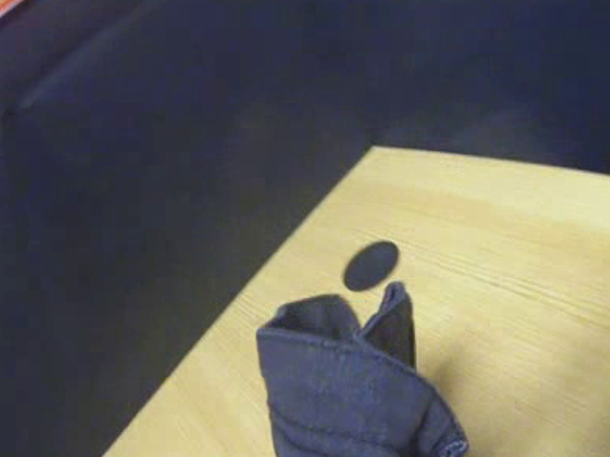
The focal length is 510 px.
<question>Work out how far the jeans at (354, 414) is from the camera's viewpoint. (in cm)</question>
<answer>11.6cm</answer>
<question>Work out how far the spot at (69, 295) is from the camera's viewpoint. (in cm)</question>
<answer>41.1cm</answer>
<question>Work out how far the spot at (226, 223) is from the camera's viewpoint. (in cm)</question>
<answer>47.8cm</answer>
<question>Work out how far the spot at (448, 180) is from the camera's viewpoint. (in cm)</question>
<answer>48.2cm</answer>
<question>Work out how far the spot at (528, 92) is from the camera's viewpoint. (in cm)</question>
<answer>62.8cm</answer>
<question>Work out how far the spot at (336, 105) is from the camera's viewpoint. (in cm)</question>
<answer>50.4cm</answer>
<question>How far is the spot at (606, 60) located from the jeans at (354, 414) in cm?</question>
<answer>66.5cm</answer>
